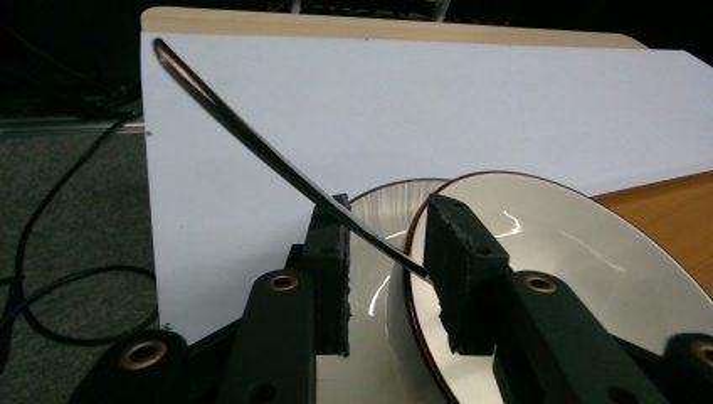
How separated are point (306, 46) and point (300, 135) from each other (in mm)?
126

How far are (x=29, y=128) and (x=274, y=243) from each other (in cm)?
126.4

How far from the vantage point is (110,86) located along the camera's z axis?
45.43 inches

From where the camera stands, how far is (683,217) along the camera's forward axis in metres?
0.286

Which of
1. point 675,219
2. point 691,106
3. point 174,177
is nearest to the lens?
point 174,177

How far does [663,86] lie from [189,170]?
1.911 ft

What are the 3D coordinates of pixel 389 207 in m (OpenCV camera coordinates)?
(0.017, 0.003, 0.192)

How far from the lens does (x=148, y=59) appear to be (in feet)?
0.892

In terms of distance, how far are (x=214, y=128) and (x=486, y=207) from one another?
0.590 ft

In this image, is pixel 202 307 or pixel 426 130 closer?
pixel 202 307

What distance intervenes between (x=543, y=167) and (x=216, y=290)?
0.261 metres

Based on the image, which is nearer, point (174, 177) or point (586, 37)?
point (174, 177)

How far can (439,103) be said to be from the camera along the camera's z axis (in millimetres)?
323

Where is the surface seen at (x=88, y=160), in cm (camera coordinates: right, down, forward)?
(-75.5, -11.7, 101.8)

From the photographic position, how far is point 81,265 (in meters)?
0.830

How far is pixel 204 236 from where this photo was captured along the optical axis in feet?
0.620

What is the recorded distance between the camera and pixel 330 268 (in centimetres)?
7.5

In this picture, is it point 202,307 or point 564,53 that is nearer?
point 202,307

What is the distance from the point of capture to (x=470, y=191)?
0.146 m

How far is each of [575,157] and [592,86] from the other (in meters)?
0.168

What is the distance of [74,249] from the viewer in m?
0.849

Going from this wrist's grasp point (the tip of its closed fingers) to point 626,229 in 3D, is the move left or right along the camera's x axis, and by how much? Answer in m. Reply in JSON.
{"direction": "right", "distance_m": 0.100}

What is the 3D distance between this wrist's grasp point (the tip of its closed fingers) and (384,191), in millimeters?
79

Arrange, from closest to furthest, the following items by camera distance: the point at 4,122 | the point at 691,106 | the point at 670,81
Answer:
the point at 691,106 < the point at 670,81 < the point at 4,122

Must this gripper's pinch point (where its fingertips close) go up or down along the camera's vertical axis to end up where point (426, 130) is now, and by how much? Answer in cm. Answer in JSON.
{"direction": "up", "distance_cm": 6.5}

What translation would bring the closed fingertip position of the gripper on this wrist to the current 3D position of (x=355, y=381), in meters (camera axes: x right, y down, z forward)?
(-0.010, 0.072, 0.047)

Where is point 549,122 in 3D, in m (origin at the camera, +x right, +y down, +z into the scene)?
(0.183, -0.076, 0.346)
